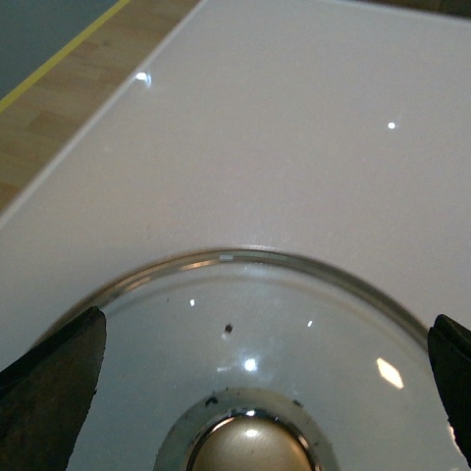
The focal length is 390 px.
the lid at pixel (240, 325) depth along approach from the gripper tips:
0.085 metres
